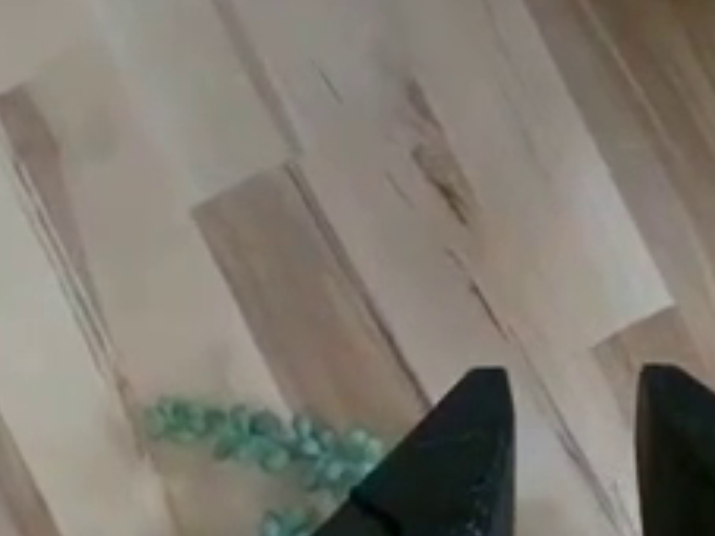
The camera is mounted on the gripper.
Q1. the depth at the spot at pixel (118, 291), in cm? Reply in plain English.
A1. From the lens, the spot at pixel (118, 291) is about 35.6cm away.

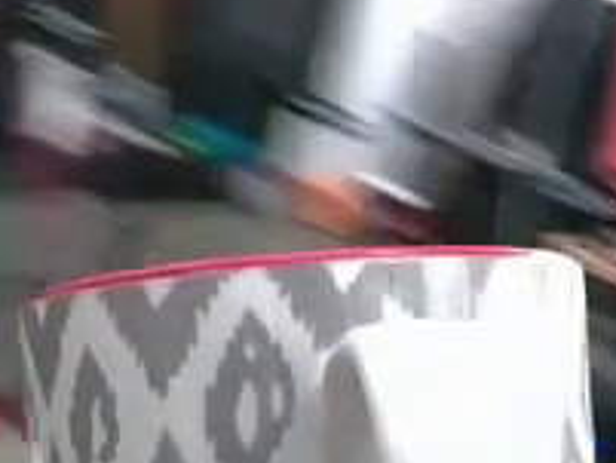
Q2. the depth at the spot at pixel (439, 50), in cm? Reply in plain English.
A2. From the lens, the spot at pixel (439, 50) is about 517.4cm away.

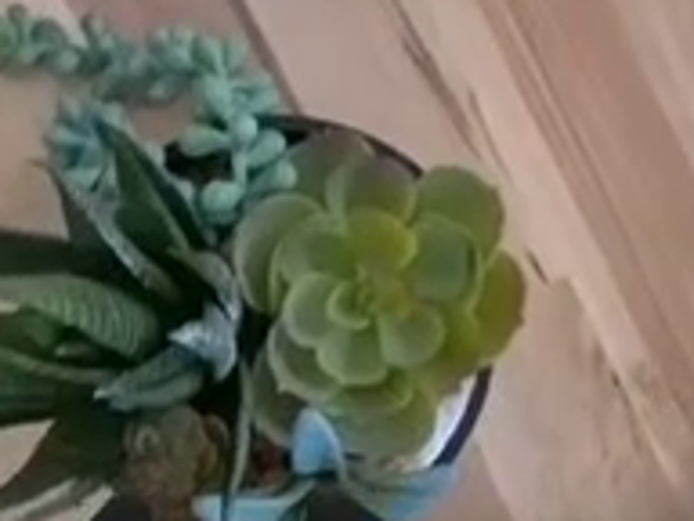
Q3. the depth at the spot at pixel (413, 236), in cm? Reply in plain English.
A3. From the lens, the spot at pixel (413, 236) is about 26.3cm away.

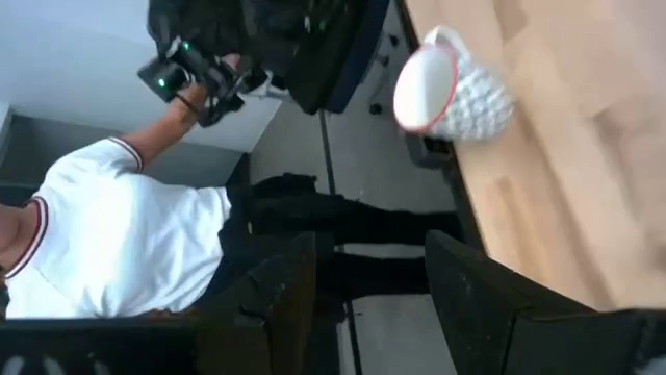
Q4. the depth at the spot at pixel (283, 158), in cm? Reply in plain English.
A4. From the lens, the spot at pixel (283, 158) is about 303.0cm away.

